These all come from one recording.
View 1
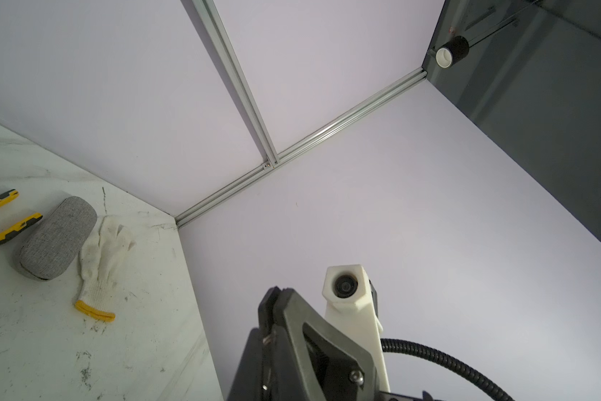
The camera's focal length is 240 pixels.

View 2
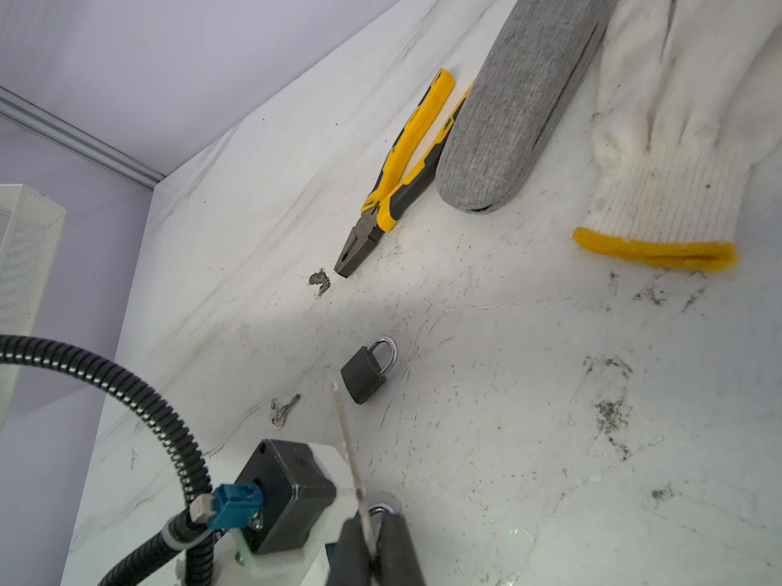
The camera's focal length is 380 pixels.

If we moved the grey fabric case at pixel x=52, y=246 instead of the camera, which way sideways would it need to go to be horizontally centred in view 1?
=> right
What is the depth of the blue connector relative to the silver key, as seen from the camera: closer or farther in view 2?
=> closer
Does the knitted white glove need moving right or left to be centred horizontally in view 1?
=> right
